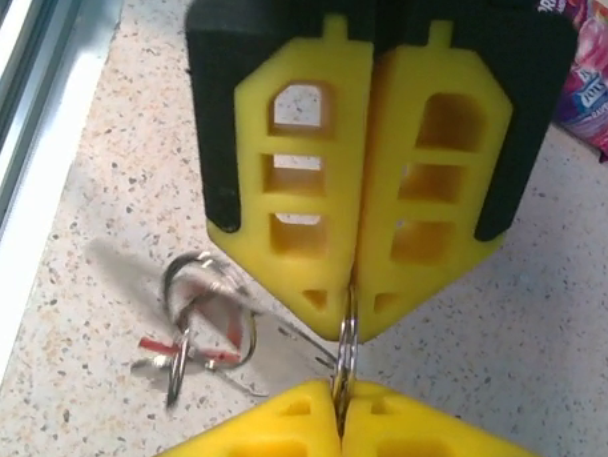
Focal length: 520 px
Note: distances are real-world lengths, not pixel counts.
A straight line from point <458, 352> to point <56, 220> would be 234 mm long.
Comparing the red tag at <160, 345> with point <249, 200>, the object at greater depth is the red tag at <160, 345>.
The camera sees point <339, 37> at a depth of 72 mm.
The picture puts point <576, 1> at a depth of 374 mm.
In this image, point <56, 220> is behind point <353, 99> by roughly 195 mm.
